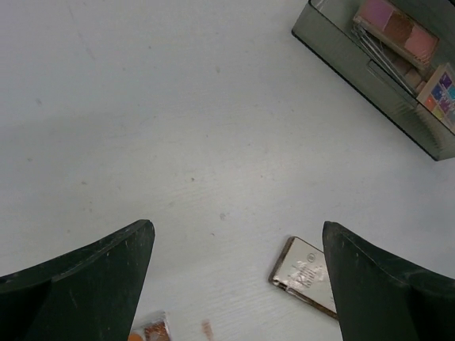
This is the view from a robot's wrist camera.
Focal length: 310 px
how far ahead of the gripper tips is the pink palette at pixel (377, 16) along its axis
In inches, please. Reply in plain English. Along where the gripper points, the separation between its tips and the pink palette at pixel (377, 16) is 11.9 in.
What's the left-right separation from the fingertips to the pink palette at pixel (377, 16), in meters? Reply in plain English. For the fingers to line up with the pink palette at pixel (377, 16), the hand should shift 0.153 m to the right.
